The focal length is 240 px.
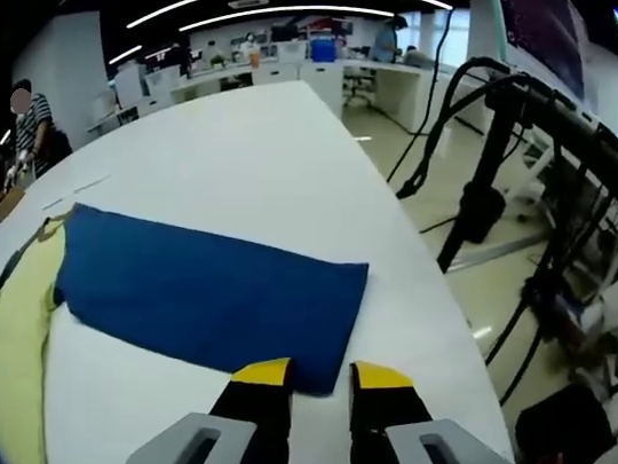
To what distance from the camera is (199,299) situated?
0.483 feet

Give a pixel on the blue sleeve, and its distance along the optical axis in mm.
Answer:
(205,293), 151 mm

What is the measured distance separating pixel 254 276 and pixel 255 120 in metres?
0.353

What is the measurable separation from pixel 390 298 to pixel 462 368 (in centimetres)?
6.8

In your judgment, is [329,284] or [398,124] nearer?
[329,284]

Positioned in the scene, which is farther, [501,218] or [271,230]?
[501,218]

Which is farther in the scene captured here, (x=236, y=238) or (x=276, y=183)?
(x=276, y=183)

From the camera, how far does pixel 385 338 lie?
0.423 ft

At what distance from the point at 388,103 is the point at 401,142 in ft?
2.611

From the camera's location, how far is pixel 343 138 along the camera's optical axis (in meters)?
0.329

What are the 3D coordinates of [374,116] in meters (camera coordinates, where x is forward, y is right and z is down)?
(2.758, 0.818, -1.476)

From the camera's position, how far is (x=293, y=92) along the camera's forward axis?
594 mm

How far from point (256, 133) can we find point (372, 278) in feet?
1.005

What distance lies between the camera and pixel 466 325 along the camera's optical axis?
0.127 m

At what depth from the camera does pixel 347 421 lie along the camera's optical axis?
9.6 centimetres

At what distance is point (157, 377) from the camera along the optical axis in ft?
0.364

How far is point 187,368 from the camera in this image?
0.385ft

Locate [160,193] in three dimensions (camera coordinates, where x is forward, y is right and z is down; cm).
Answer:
(26.0, -18.4, -5.1)
